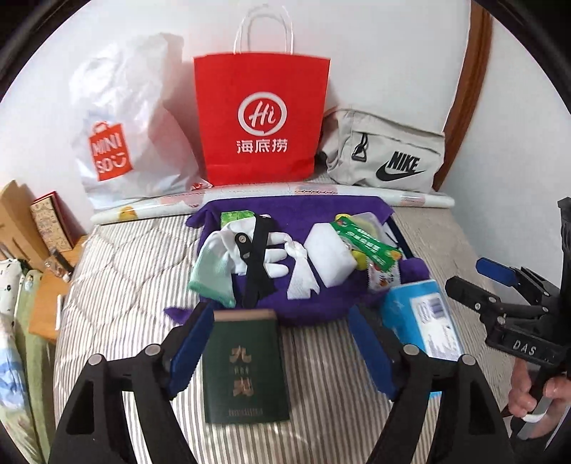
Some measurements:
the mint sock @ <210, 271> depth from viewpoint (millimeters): 257
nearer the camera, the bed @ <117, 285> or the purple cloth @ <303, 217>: bed
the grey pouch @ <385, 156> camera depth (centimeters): 40.0
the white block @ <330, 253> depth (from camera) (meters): 0.292
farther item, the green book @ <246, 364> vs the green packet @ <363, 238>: green packet
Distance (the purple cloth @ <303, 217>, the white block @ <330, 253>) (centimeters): 11.6
